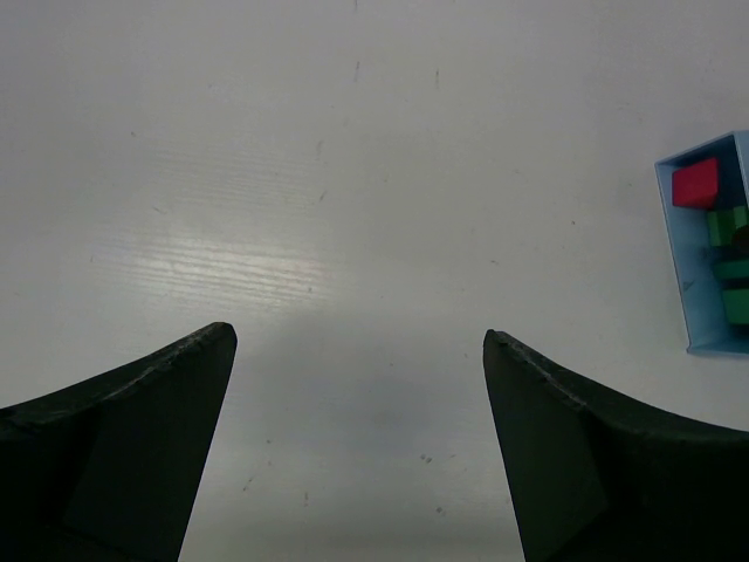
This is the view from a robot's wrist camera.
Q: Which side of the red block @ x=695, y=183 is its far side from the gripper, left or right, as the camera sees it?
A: right
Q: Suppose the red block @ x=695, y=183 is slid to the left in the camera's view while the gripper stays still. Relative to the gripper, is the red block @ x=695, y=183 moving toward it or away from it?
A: toward it
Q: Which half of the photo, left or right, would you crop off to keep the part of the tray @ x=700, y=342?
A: left
